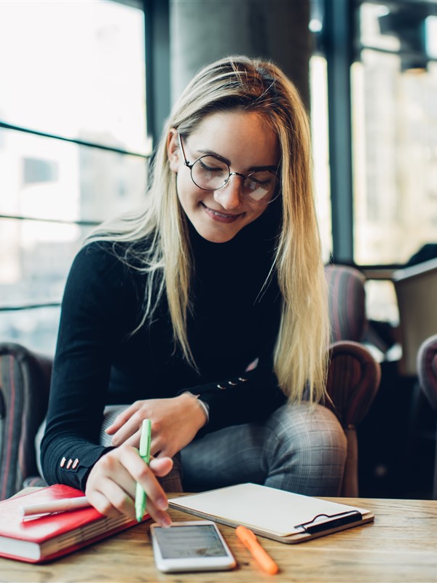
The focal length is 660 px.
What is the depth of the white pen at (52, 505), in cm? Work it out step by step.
Edge pixels: (22, 512), (88, 501)
Real size across the line of sight ≈ 8.5 cm
Size in the image = sqrt((88 - 22)^2 + (512 - 501)^2) = 67 px
Depth = focal length * real size / size in the image = 660 * 8.5 / 67 = 83.7 cm
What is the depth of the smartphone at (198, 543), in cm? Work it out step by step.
Edge pixels: (152, 551), (228, 547)
Real size across the line of sight ≈ 8.9 cm
Size in the image = sqrt((228 - 152)^2 + (551 - 547)^2) = 76 px
Depth = focal length * real size / size in the image = 660 * 8.9 / 76 = 77.3 cm
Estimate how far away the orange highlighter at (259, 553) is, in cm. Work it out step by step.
Edge pixels: (238, 526), (274, 574)
Real size across the line of sight ≈ 7.1 cm
Size in the image = sqrt((274 - 238)^2 + (574 - 526)^2) = 60 px
Depth = focal length * real size / size in the image = 660 * 7.1 / 60 = 78.1 cm
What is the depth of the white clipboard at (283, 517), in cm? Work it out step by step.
Edge pixels: (169, 500), (374, 515)
Real size across the line of sight ≈ 27.9 cm
Size in the image = sqrt((374 - 169)^2 + (515 - 500)^2) = 206 px
Depth = focal length * real size / size in the image = 660 * 27.9 / 206 = 89.4 cm
